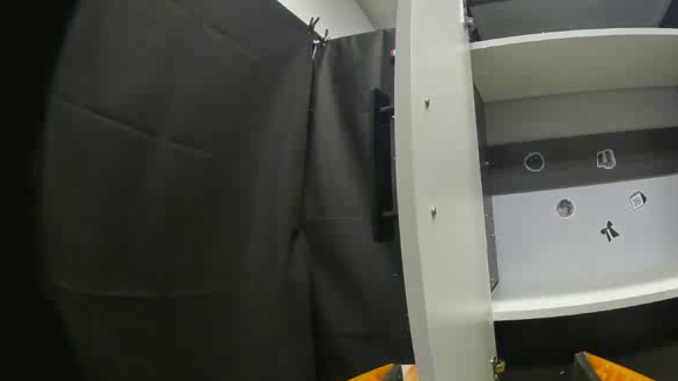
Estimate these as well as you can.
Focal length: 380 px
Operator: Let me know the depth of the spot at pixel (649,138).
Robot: Roughly 0.567 m.
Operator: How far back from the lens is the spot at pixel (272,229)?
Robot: It's 1.363 m away.
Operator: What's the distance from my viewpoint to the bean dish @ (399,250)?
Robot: This image doesn't seem to have a bean dish in it.
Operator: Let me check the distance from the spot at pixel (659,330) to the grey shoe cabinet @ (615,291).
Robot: About 0.333 m.
